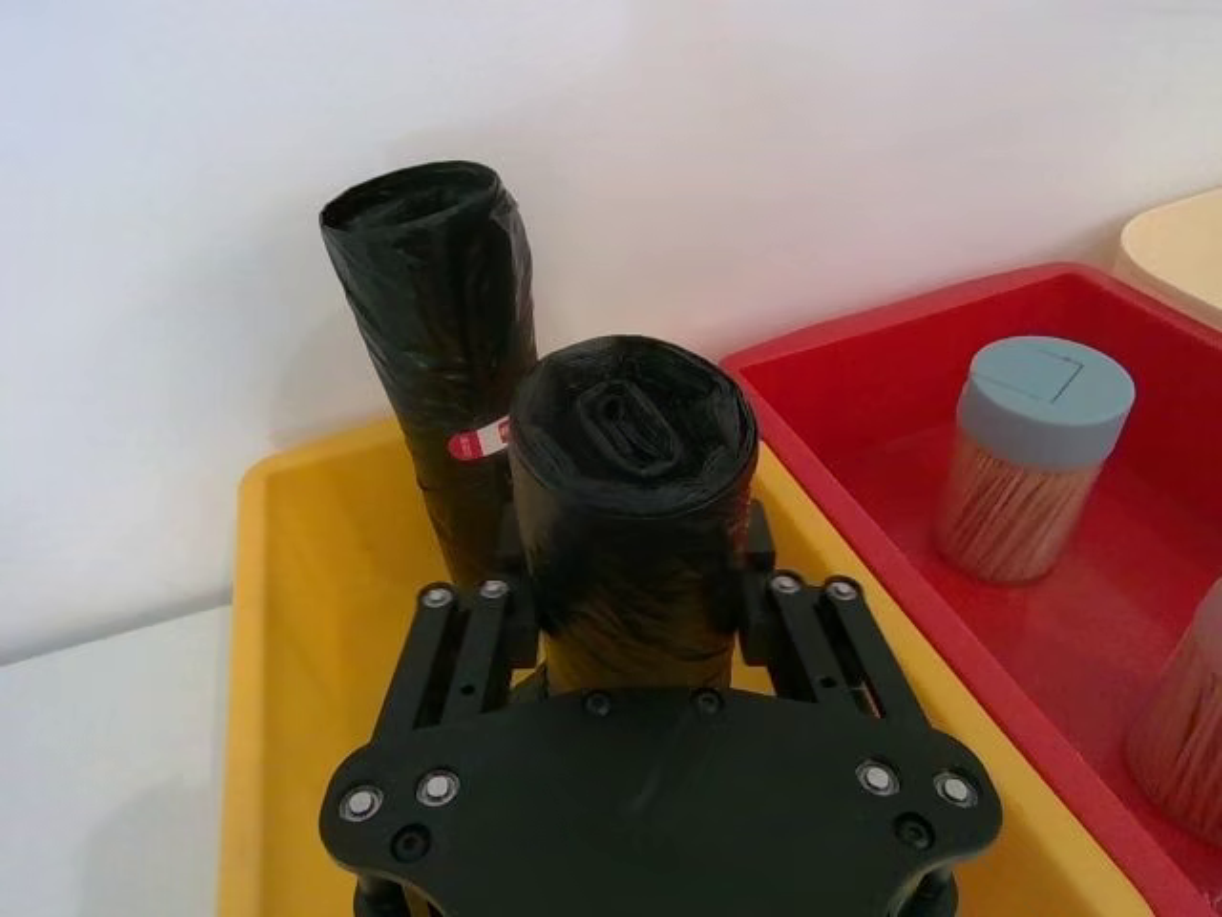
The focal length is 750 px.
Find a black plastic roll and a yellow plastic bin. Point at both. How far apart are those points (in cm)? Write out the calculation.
Black plastic roll: pixel (634, 438), depth ≈ 13.8 cm
Yellow plastic bin: pixel (337, 549), depth ≈ 31.5 cm
Difference in the image plane ≈ 12.6 cm
Depth difference = 31.5 - 13.8 = 17.7 cm
Distance = sqrt(difference in the image plane^2 + depth difference^2) = sqrt(12.6^2 + 17.7^2) = 21.7 cm
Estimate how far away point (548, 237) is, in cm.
28.1
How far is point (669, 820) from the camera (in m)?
0.099
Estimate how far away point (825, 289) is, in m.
0.327
